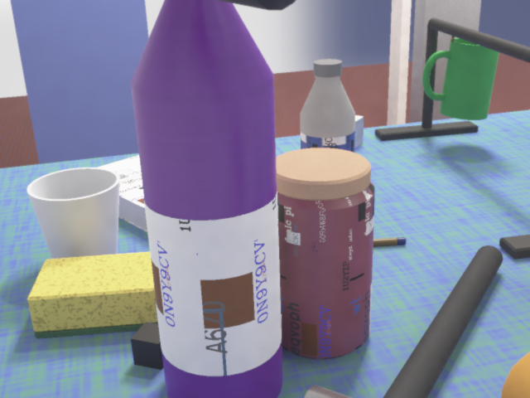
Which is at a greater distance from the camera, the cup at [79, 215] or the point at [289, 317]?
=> The cup at [79, 215].
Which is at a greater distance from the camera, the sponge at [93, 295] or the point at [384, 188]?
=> The point at [384, 188].
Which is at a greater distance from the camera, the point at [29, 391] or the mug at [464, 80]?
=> The mug at [464, 80].
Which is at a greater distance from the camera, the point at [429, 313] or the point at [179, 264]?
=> The point at [429, 313].
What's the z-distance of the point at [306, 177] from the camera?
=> 468 mm.
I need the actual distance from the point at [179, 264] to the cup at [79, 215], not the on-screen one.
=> 239 mm.
